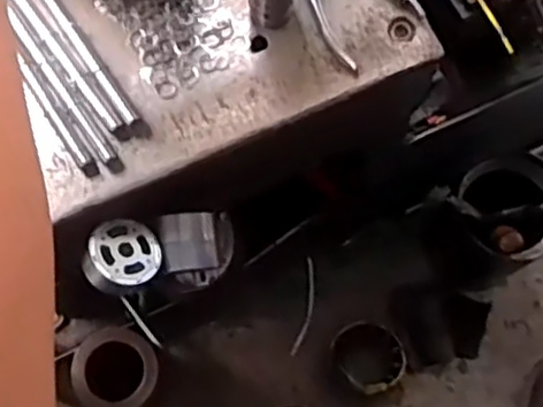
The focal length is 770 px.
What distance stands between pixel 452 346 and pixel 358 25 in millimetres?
486

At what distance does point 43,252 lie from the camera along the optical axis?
280mm

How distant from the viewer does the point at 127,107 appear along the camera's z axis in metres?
0.52

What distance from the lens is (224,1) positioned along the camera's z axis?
0.56 m

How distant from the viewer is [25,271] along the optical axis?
26.1cm

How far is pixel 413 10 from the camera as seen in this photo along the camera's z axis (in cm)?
55.8

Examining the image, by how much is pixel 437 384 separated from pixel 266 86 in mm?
510

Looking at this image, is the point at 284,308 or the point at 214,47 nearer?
the point at 214,47

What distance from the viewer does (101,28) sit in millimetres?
547

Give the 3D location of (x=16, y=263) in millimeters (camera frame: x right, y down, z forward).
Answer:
(-86, 20, 255)

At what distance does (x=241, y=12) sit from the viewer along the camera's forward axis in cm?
55.5

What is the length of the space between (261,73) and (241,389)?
1.549 ft

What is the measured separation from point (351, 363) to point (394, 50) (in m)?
0.43

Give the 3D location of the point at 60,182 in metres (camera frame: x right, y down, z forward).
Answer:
(-0.144, -0.015, 0.518)

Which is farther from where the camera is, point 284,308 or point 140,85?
point 284,308

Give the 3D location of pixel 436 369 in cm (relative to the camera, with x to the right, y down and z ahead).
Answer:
(19.3, 19.5, 91.0)

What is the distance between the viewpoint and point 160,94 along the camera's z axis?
21.06 inches

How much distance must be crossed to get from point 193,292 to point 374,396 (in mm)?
243

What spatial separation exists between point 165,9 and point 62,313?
1.577ft

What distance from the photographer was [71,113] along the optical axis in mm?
522
